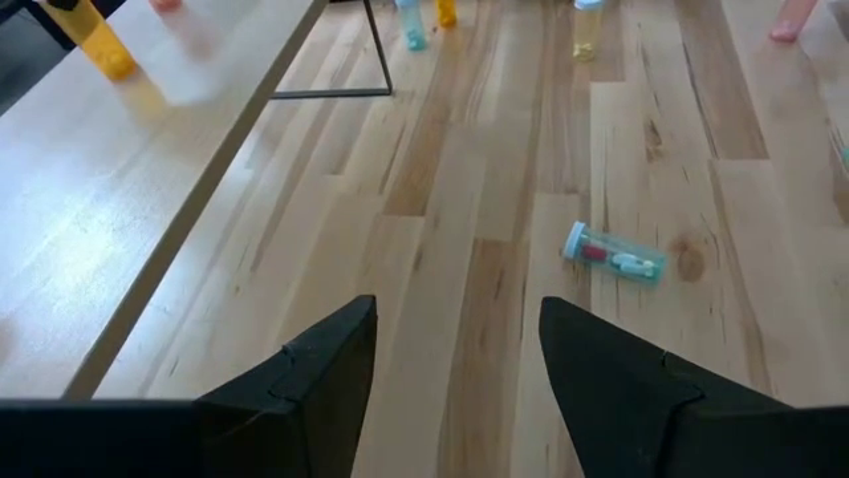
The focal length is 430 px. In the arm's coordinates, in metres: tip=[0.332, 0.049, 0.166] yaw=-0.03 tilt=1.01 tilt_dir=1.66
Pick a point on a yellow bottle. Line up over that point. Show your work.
Yellow bottle: at (84, 21)
Spot straight below the gripper: (504, 456)
Error right in the picture ≈ -0.230 m
Error up in the picture ≈ 0.226 m
Picture right, in the arm's axes = (cos(yaw), sin(yaw)) = (cos(-0.03), sin(-0.03)) = (1.000, -0.030)
Picture up, in the arm's axes = (-sin(yaw), cos(yaw)) = (0.030, 1.000)
Move = error right × picture right + error up × picture up = -0.230 × (1.000, -0.030) + 0.226 × (0.030, 1.000) = (-0.223, 0.233) m
New position = tip + move = (0.332, 0.049) + (-0.223, 0.233) = (0.109, 0.282) m
Length of the move = √((-0.223)² + 0.233²) = 0.323 m
Lined up already (within 0.02 m)? 0.323 ≥ 0.02, so no
